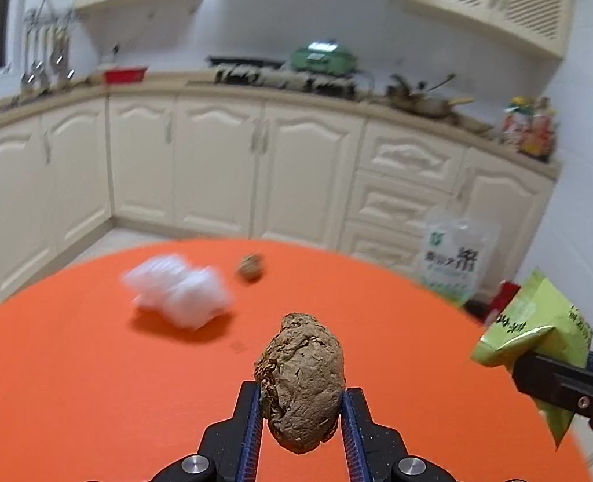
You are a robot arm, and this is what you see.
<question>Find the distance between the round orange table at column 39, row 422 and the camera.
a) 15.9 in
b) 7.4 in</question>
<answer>b)</answer>
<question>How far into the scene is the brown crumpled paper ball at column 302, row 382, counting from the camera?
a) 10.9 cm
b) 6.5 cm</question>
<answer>a)</answer>
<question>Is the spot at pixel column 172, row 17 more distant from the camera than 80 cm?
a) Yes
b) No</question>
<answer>a)</answer>
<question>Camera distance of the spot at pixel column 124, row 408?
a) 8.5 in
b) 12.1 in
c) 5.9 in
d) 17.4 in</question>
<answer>a)</answer>
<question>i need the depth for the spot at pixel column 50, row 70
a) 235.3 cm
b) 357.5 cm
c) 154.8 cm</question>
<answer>c)</answer>
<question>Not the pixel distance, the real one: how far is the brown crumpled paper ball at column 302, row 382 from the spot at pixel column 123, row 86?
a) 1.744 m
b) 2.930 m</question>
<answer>a)</answer>
